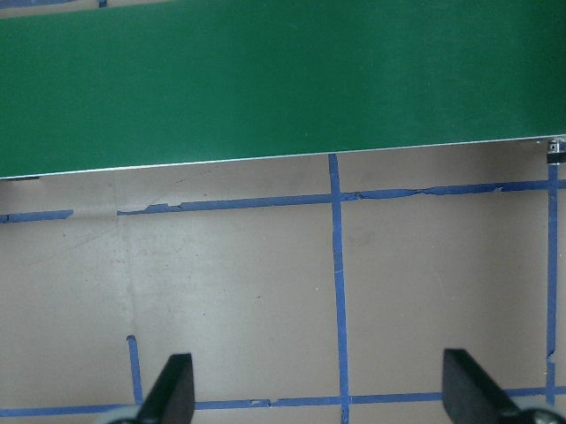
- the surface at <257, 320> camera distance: 48 cm
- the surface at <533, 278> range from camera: 46 cm
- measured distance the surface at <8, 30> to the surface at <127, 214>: 21 cm
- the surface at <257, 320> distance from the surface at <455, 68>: 33 cm
